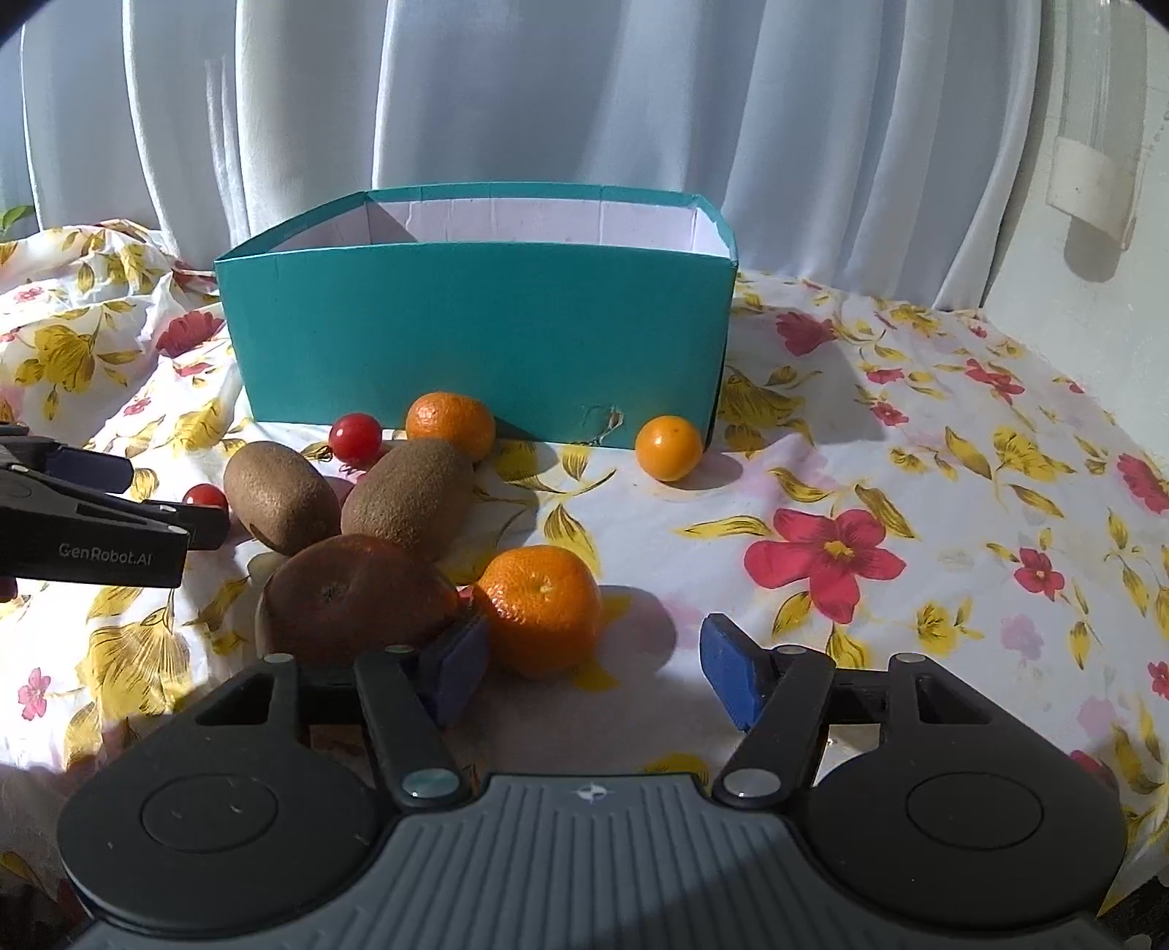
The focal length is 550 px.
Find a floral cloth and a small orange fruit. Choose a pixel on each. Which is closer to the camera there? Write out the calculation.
Floral cloth: at (899, 483), depth ≈ 27.9 cm
Small orange fruit: at (538, 595), depth ≈ 17.0 cm
Comparison: 17.0 < 27.9
Closer: small orange fruit
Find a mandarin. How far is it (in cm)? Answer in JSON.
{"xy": [452, 417], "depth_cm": 24.6}
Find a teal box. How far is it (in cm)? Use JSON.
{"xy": [578, 308], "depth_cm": 23.9}
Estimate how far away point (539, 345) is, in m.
0.25
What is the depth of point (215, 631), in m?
0.18
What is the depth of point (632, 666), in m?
0.19
